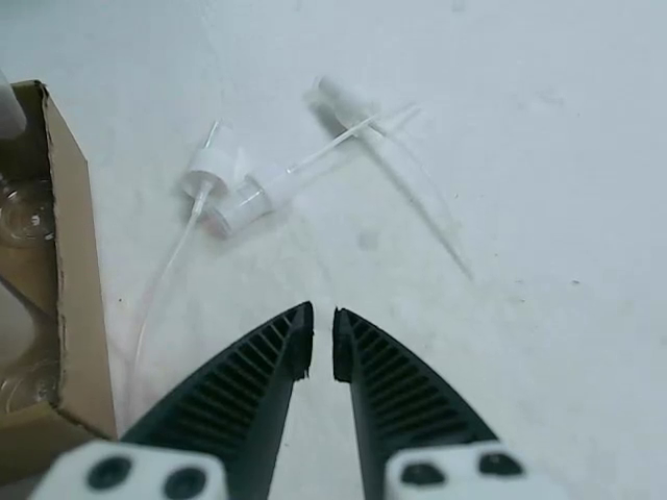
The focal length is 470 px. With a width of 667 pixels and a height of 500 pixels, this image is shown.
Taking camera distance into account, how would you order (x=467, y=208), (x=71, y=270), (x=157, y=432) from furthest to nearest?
(x=467, y=208)
(x=71, y=270)
(x=157, y=432)

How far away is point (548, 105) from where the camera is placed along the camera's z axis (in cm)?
30.3

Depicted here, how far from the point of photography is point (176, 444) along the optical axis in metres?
0.081

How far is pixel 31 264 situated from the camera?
0.225 meters

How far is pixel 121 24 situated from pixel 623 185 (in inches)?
13.54

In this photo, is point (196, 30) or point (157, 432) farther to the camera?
point (196, 30)

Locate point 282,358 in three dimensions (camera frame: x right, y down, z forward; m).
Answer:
(-0.014, 0.026, 0.112)

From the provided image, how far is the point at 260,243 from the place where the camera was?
0.239 metres

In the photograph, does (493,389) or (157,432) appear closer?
(157,432)

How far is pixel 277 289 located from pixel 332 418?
65mm

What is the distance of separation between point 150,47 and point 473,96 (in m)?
0.218

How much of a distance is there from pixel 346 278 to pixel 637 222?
162mm

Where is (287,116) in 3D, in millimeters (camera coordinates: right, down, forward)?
(-34, -82, 287)

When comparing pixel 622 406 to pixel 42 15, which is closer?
pixel 622 406

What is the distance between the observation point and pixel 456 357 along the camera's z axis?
0.694 feet

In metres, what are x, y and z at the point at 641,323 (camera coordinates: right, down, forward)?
(0.142, 0.035, 0.224)

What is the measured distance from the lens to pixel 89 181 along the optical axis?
0.253m

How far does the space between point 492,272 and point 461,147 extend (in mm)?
85

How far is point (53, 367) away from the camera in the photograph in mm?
199

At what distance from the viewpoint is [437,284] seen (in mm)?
231

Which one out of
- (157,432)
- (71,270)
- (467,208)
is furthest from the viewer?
(467,208)

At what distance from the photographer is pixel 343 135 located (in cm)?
27.5

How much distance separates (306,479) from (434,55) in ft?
0.907
